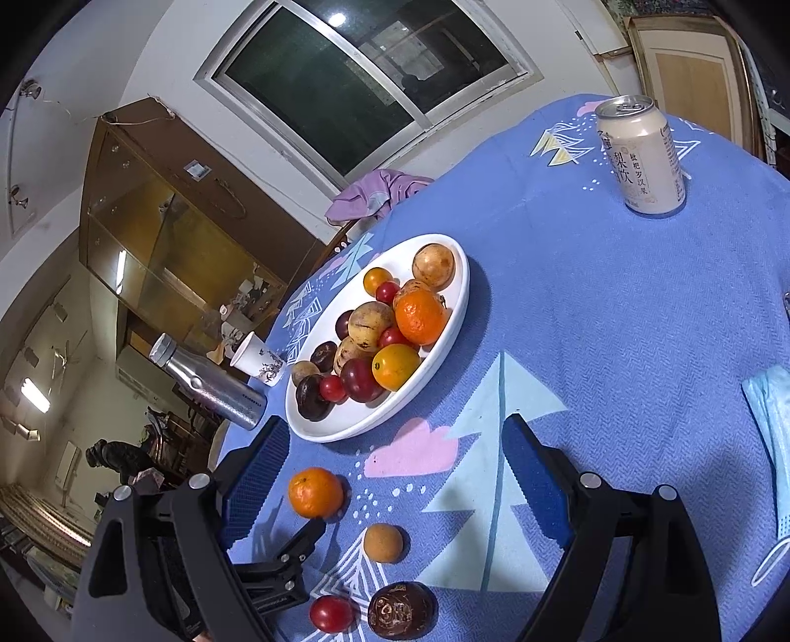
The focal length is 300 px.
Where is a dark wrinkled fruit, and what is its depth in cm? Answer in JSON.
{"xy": [311, 404], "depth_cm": 29.5}
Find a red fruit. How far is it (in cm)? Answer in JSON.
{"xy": [330, 388], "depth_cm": 29.7}
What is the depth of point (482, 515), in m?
0.152
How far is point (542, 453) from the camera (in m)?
0.086
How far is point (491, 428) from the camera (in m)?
0.185
